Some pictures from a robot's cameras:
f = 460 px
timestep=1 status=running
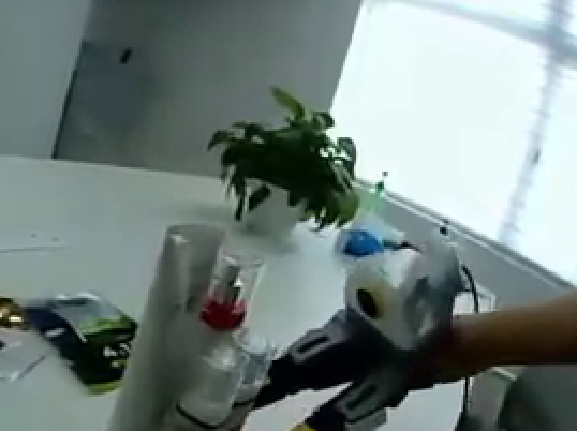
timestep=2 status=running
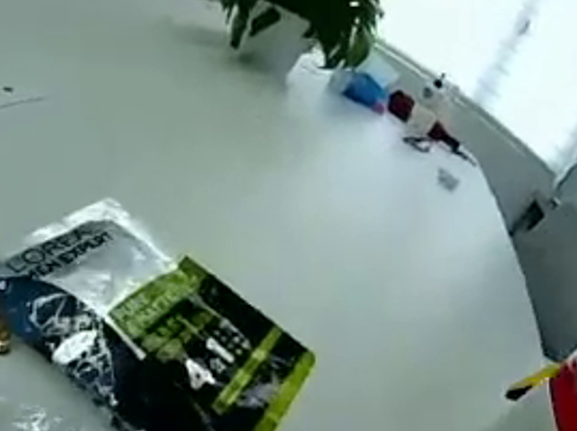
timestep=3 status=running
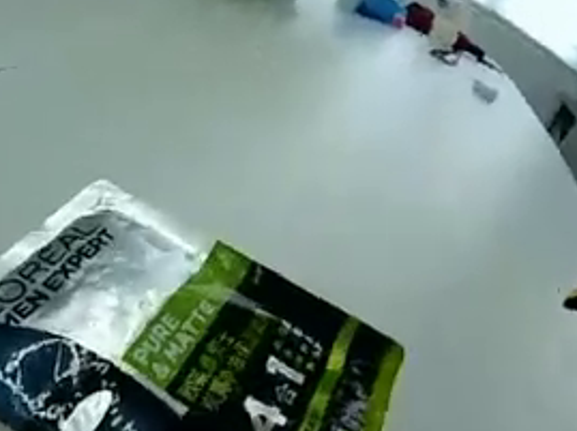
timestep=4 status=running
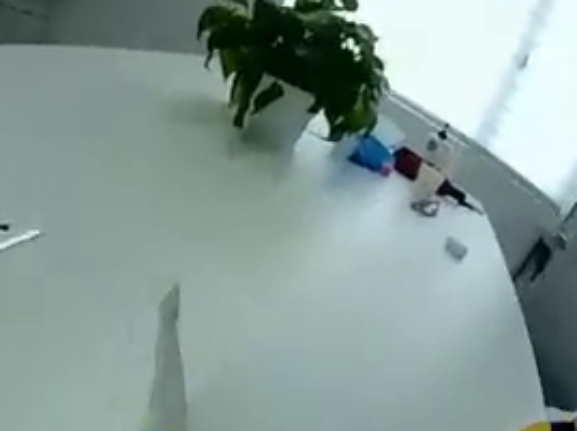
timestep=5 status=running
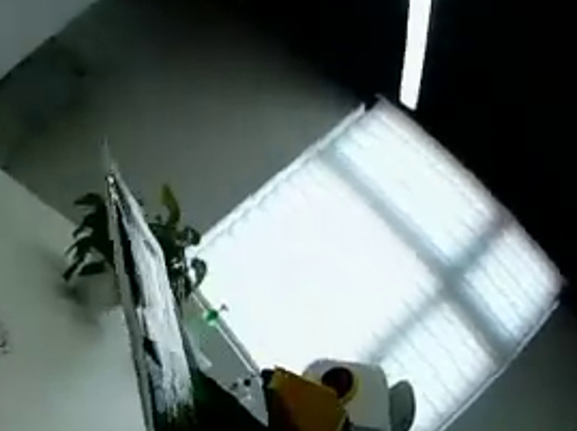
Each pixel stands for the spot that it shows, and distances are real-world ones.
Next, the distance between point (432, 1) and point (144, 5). About 2.739 metres.
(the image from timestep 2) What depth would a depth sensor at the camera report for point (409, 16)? About 2.115 metres.
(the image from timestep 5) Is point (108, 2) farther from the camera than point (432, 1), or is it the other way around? Point (108, 2).
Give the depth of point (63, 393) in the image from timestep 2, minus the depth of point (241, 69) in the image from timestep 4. -0.635 metres.
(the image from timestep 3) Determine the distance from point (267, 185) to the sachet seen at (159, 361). About 0.133 metres.
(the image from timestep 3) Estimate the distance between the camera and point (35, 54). About 0.286 metres.
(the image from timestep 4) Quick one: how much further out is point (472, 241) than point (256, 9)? About 0.314 metres.
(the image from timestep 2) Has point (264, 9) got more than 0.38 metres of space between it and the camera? Yes.
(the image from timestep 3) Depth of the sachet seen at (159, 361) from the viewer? About 0.140 metres.
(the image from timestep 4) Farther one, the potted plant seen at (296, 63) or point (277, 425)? The potted plant seen at (296, 63).
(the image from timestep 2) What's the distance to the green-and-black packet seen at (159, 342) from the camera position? About 0.200 metres.
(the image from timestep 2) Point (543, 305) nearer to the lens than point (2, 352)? No.
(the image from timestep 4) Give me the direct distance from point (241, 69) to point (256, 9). About 0.115 metres.
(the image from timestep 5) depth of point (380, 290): About 2.561 metres.
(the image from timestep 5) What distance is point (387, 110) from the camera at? About 3.046 metres.
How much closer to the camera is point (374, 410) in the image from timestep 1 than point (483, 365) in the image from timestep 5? 2.042 metres.
